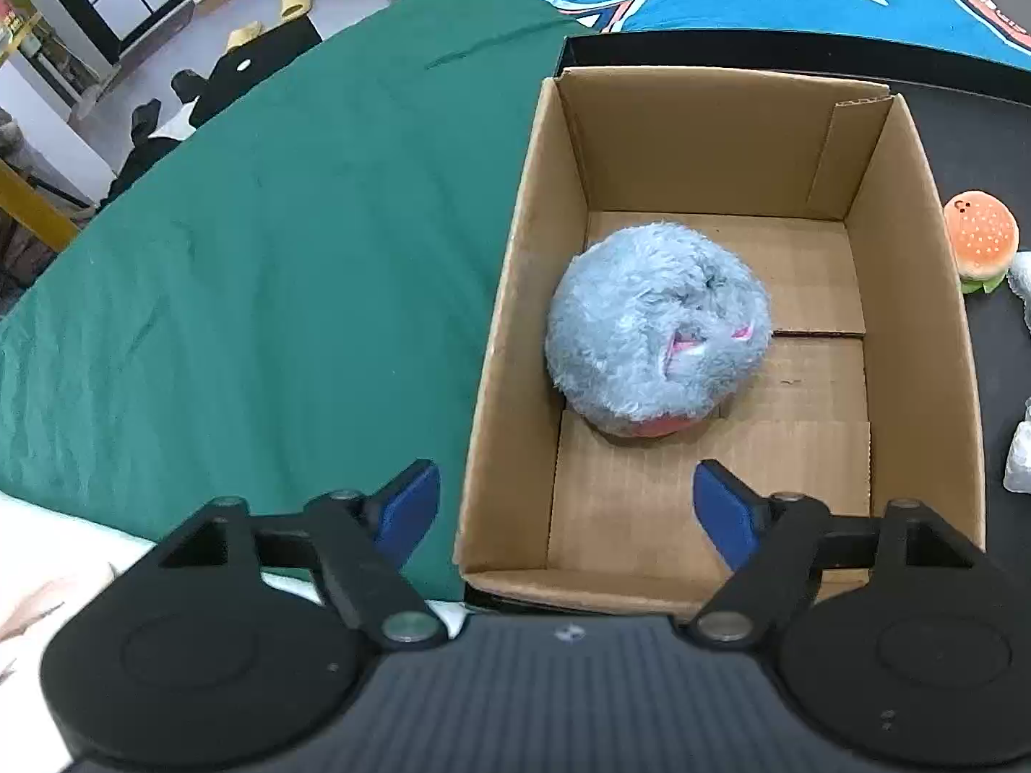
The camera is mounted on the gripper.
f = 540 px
Versus the cardboard box near column 928, row 292, is the fluffy blue plush further right or further left in the image?
Left

The gripper's maximum opening is 20 centimeters. Is the fluffy blue plush narrow enough to go between the fingers? (Y/N)
Y

